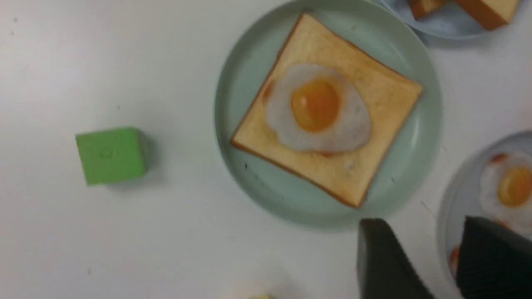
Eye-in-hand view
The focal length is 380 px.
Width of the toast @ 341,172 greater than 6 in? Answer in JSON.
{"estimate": false}
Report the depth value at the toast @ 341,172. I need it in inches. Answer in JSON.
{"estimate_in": 11.4}
